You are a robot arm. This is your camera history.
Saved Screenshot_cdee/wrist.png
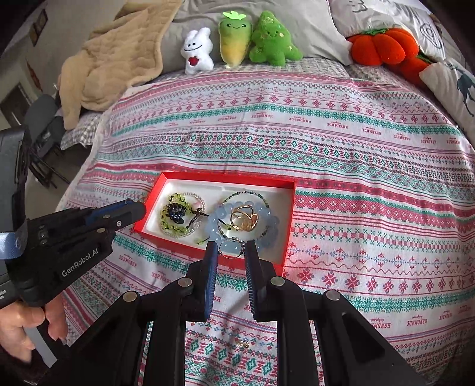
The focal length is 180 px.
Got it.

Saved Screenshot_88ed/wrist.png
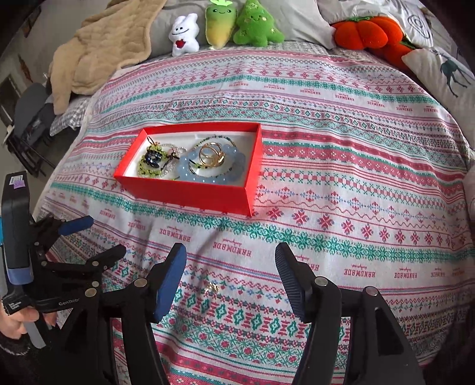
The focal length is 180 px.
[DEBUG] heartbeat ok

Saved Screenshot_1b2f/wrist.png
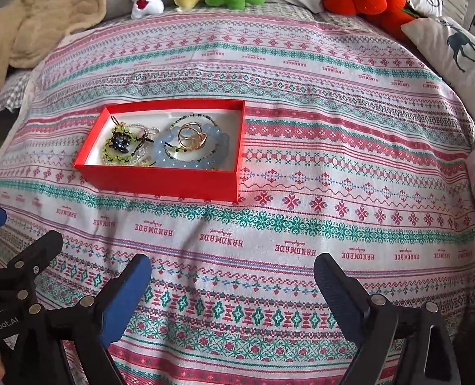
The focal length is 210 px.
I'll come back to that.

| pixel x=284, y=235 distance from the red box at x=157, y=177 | 13.5 cm |
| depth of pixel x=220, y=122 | 21.9 cm |
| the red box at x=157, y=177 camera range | 19.2 cm |
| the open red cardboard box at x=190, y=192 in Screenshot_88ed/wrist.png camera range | 19.3 cm |
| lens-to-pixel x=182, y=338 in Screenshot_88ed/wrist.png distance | 13.8 cm |
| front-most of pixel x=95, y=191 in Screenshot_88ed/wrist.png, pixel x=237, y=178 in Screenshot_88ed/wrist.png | pixel x=237, y=178 in Screenshot_88ed/wrist.png |
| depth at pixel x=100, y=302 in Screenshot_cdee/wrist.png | 20.4 cm |
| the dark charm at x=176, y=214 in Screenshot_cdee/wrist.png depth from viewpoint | 21.5 cm |
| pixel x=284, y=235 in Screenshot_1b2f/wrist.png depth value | 20.3 cm |
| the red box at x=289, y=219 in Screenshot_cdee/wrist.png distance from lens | 16.5 cm |
